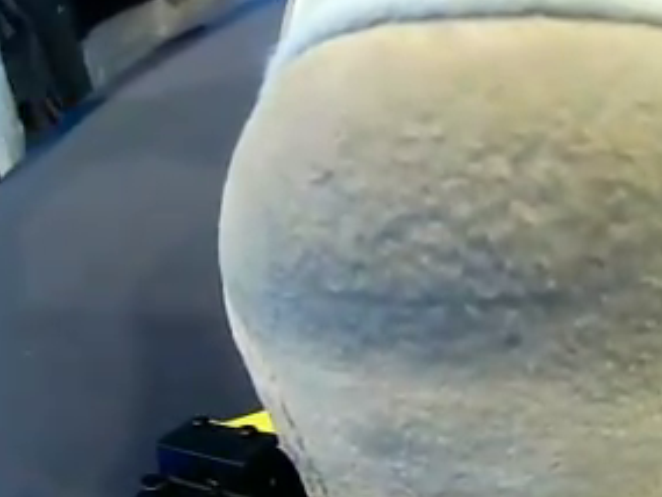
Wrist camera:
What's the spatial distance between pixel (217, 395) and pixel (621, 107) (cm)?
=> 15.1
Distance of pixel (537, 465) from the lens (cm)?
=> 5.1
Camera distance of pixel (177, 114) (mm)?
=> 374
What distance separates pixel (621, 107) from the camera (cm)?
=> 3.9
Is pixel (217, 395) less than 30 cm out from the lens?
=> yep
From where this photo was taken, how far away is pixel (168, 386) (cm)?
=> 16.8
